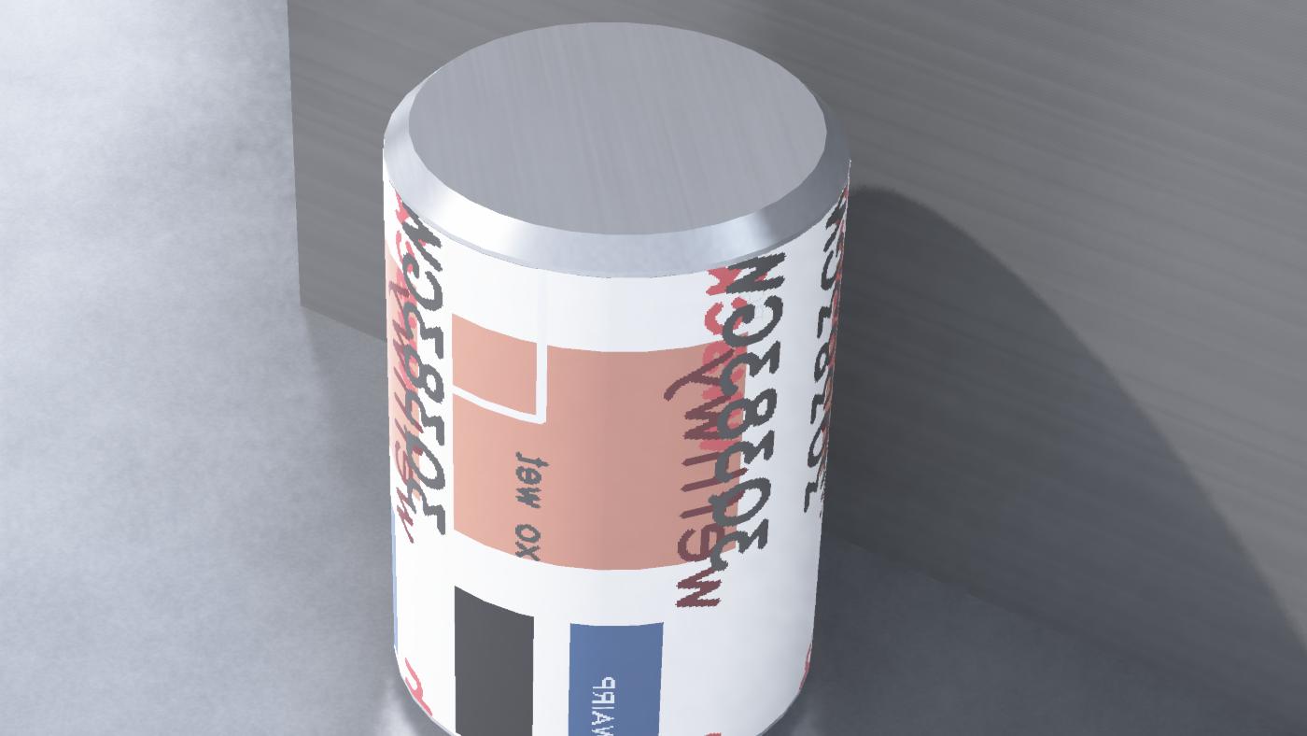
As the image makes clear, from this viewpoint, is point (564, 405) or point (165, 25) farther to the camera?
point (165, 25)

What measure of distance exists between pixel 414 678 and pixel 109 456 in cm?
9.8

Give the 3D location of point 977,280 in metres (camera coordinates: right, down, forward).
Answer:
(0.056, -0.015, 0.520)

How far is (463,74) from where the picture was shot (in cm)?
48.7

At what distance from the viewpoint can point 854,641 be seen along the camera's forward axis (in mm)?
544

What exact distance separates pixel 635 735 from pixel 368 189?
0.147 meters

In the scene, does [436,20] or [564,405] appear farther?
[436,20]

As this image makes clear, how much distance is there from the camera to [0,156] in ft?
2.204

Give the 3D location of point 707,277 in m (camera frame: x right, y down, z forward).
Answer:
(0.008, -0.013, 0.451)

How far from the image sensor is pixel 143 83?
70.0 centimetres

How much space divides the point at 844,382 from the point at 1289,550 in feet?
0.288

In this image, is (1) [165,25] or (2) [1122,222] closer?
(2) [1122,222]

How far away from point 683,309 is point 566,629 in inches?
2.53

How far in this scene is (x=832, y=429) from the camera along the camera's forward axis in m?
0.556

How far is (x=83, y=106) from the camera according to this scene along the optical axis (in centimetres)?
69.1

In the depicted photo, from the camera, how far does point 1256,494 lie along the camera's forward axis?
1.664ft

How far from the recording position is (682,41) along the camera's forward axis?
49.8 cm
